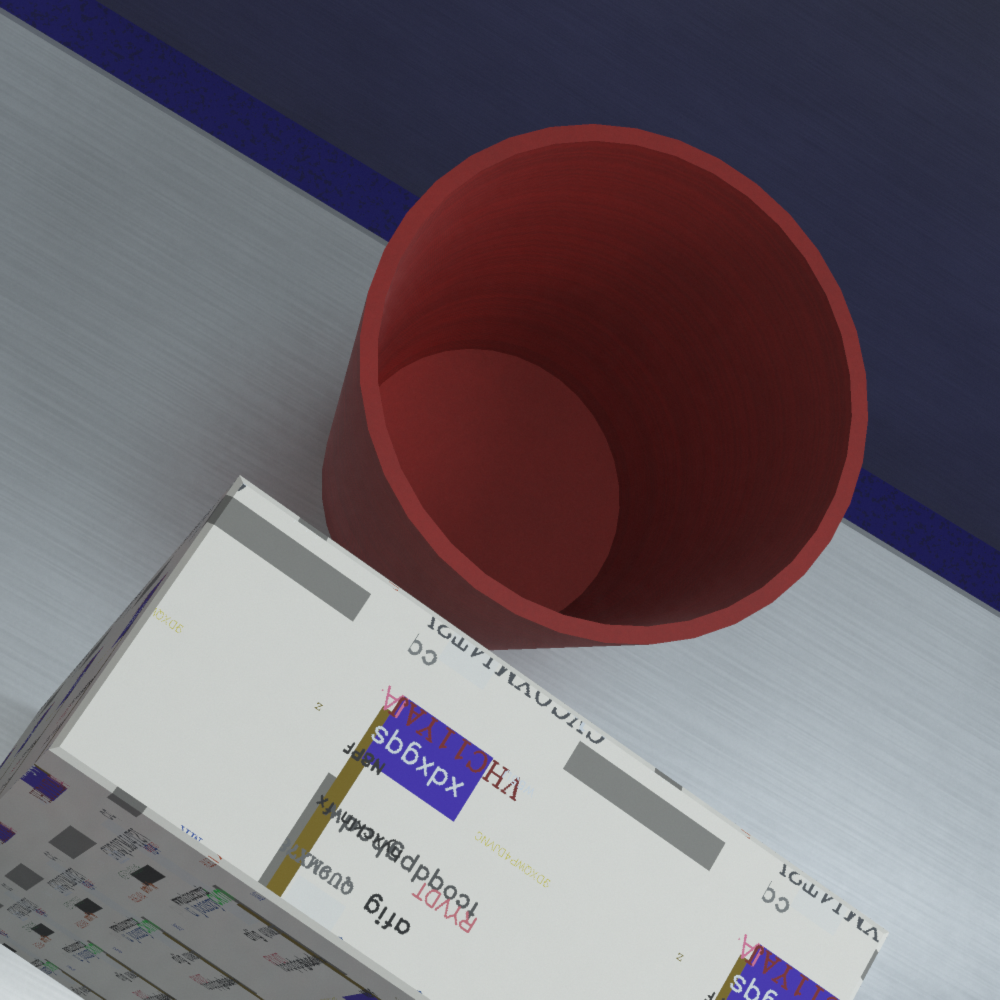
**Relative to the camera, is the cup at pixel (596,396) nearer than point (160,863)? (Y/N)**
N

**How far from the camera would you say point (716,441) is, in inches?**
18.6

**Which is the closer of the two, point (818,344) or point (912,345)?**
point (818,344)

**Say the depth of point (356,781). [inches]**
11.4

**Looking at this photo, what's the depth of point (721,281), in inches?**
17.9

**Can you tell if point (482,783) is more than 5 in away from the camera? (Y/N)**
Y

